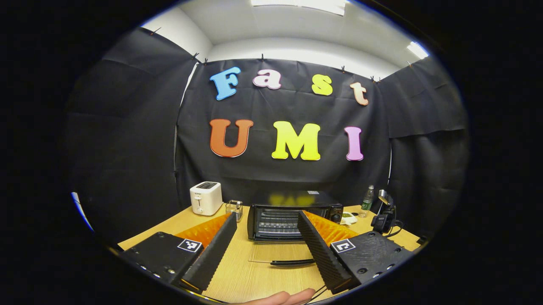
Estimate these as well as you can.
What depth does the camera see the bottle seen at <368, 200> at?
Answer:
Roughly 545 millimeters
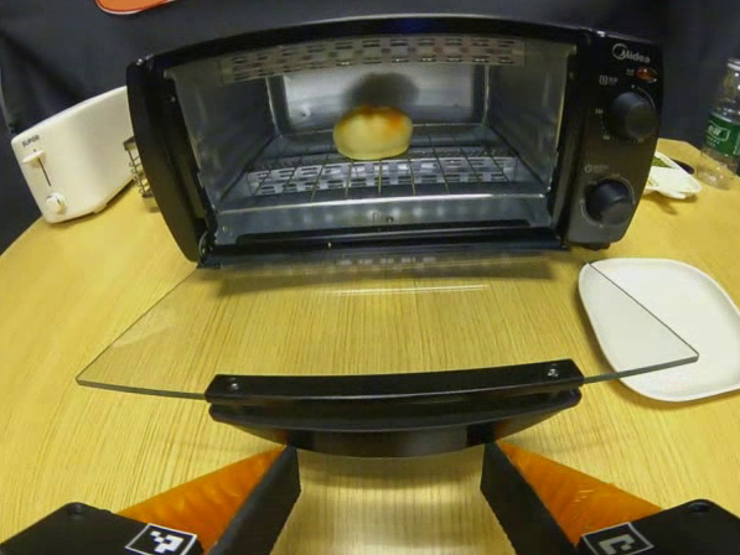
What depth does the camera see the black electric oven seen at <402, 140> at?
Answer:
Roughly 311 millimeters
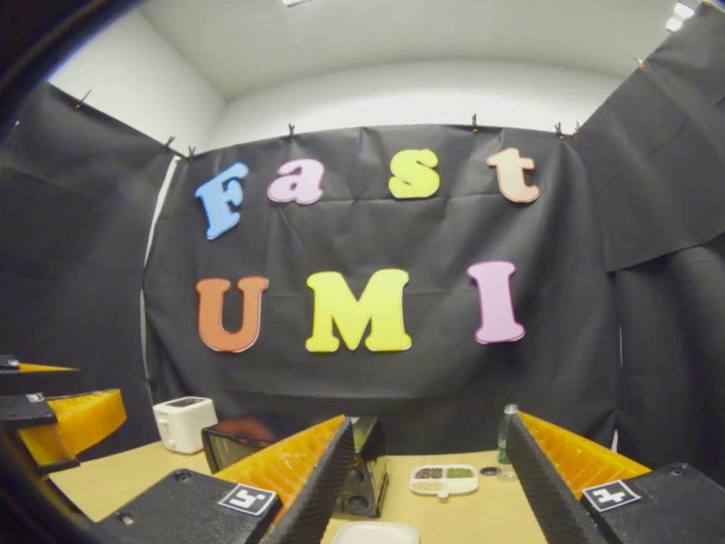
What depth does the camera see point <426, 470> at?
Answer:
Roughly 578 millimeters
